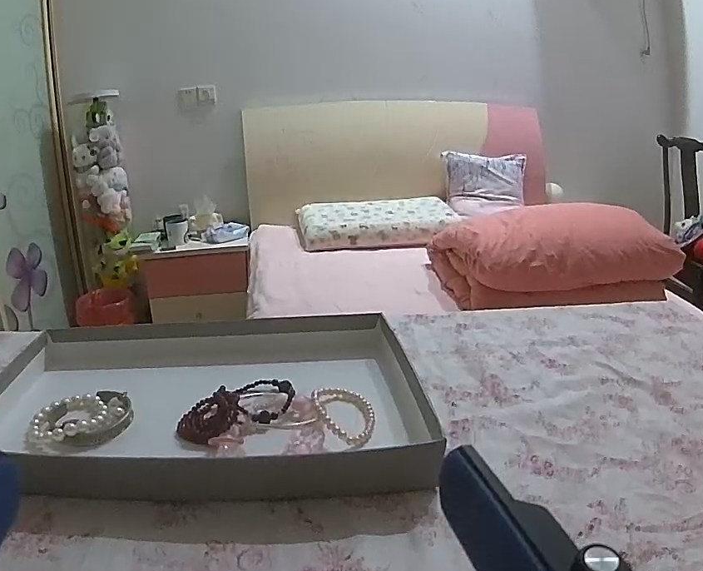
Which is the far one, pixel column 327, row 252 or pixel column 332, row 565?
Answer: pixel column 327, row 252
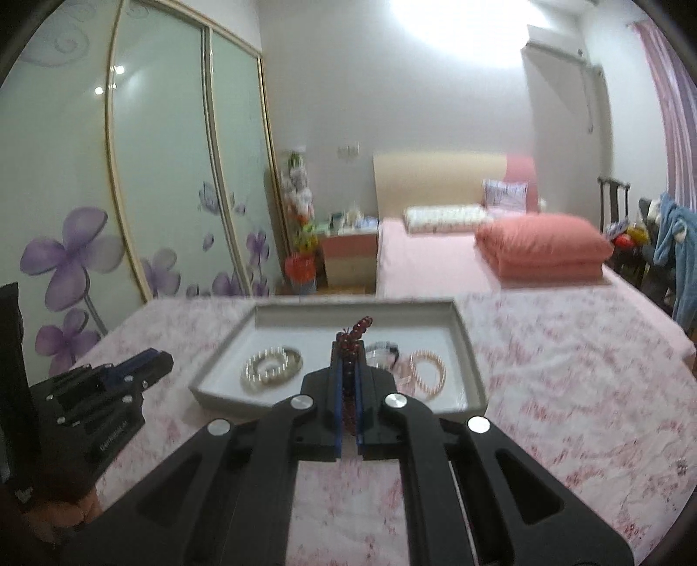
Which is the far one, pixel column 186, row 266 or pixel column 366, row 125?
Answer: pixel column 366, row 125
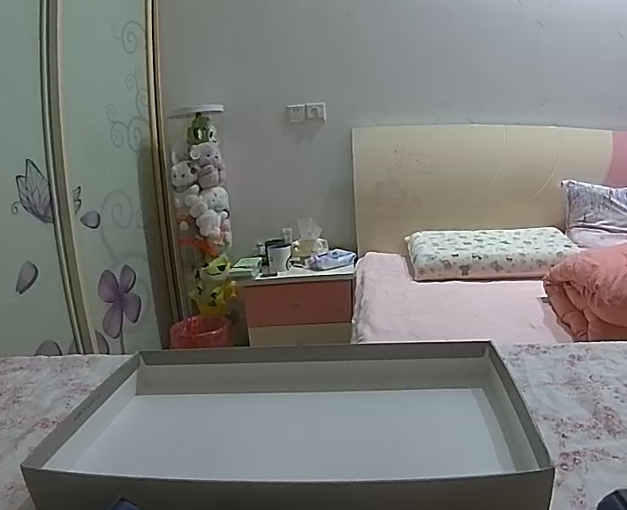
Which is the far one, pixel column 130, row 336 or pixel column 225, row 376?
Answer: pixel column 130, row 336
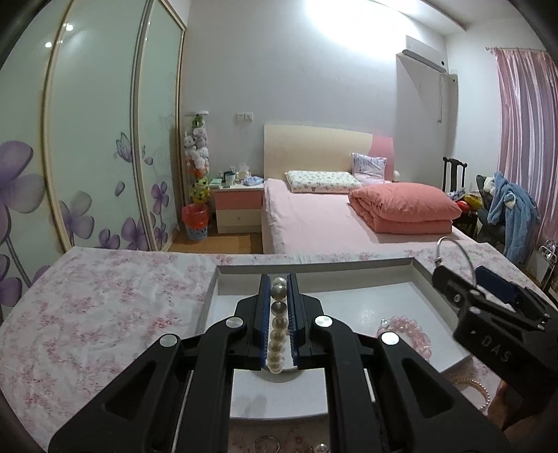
Which is the far one, pixel column 279, row 143 or pixel column 157, row 71?
Answer: pixel column 279, row 143
